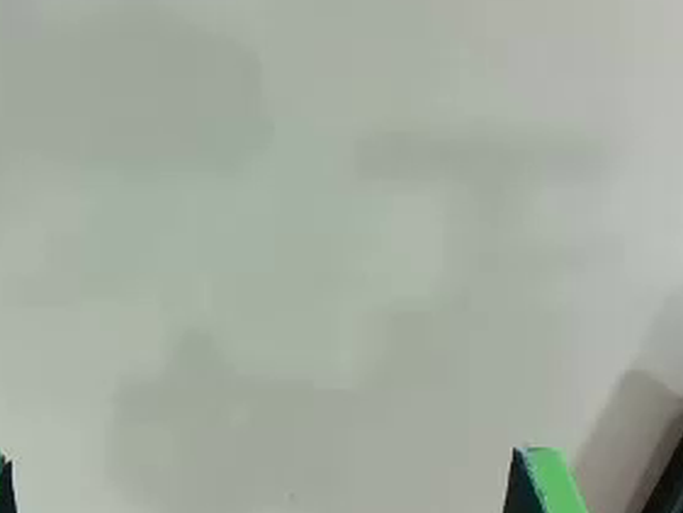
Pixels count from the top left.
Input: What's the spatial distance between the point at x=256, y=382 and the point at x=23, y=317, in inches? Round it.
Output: Somewhere around 3 inches.
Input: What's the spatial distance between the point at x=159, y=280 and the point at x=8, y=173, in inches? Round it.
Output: Somewhere around 2 inches.
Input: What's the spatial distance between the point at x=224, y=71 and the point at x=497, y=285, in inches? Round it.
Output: Somewhere around 4 inches.
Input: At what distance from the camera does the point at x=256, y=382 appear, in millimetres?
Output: Around 258 millimetres.
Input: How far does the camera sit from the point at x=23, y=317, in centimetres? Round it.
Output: 24 centimetres, roughly.
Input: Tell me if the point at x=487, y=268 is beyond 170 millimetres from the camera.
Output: yep
